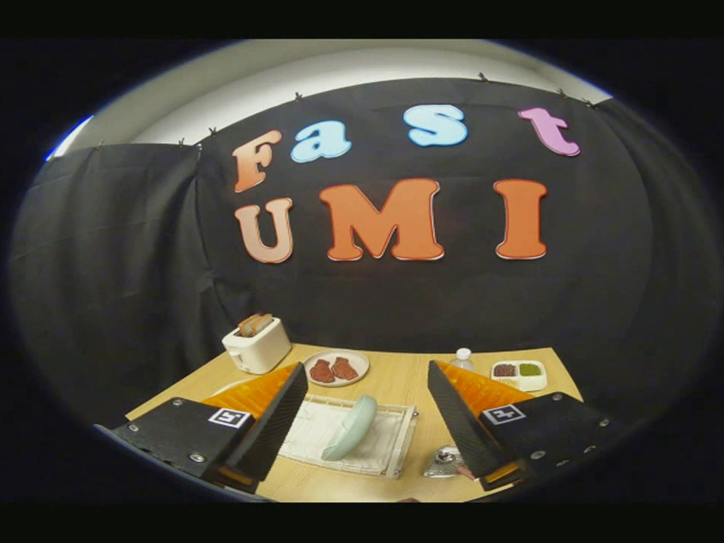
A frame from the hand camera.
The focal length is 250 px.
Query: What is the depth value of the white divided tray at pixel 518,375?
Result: ~516 mm.
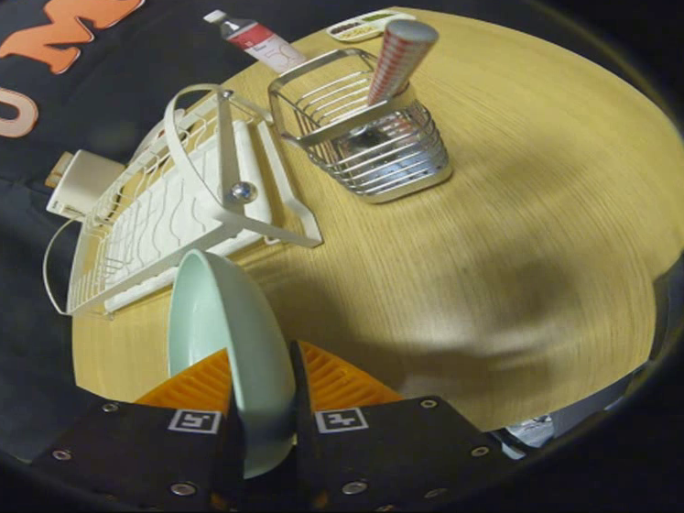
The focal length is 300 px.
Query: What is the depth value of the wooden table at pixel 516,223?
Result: ~178 mm.
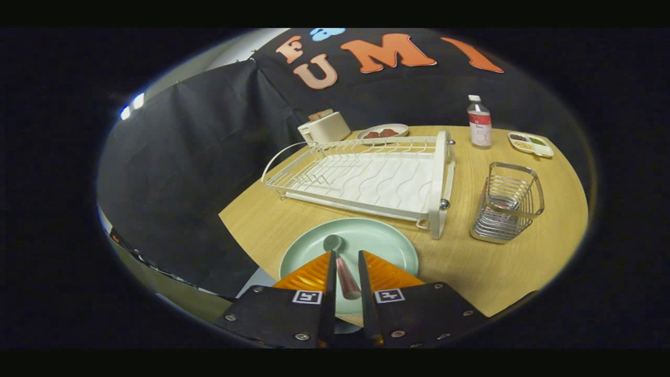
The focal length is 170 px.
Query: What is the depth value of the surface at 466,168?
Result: ~314 mm.
